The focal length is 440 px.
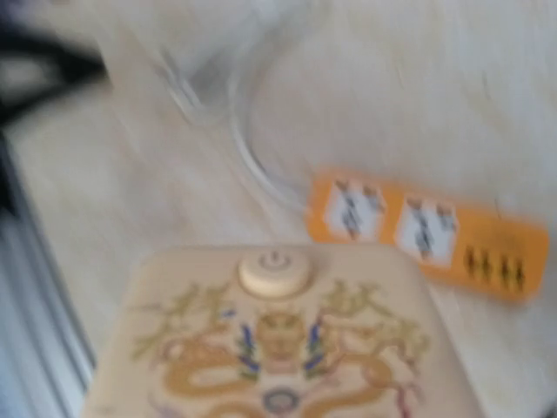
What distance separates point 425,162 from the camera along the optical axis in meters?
0.320

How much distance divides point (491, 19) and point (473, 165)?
0.448 feet

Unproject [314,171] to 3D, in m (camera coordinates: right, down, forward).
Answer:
(0.031, -0.029, 0.341)

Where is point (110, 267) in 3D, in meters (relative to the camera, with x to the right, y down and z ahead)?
(-0.140, 0.050, 0.365)

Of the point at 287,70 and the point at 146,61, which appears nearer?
the point at 287,70

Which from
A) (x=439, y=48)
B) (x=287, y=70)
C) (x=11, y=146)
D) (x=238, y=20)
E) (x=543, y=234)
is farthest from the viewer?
(x=11, y=146)

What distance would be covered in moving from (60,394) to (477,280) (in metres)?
0.339

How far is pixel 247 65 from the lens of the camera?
0.385 m

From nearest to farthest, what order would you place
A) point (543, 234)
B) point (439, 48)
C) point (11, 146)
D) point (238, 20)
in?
point (543, 234), point (439, 48), point (238, 20), point (11, 146)

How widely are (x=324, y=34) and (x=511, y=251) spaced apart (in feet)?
0.780

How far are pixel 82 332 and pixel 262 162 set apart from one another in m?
0.210

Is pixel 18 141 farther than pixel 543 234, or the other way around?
pixel 18 141

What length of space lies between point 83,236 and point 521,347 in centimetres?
36.3

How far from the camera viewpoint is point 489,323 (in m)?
0.276

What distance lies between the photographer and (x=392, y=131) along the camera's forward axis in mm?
333

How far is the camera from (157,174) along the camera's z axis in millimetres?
378

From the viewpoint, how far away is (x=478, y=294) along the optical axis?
284 mm

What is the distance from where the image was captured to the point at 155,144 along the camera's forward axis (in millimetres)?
388

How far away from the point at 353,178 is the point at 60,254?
0.889 ft

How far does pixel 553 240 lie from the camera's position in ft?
0.916

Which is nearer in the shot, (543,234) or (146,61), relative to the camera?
(543,234)

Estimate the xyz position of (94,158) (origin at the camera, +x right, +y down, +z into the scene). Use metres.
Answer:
(-0.171, -0.048, 0.403)

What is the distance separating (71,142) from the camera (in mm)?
418
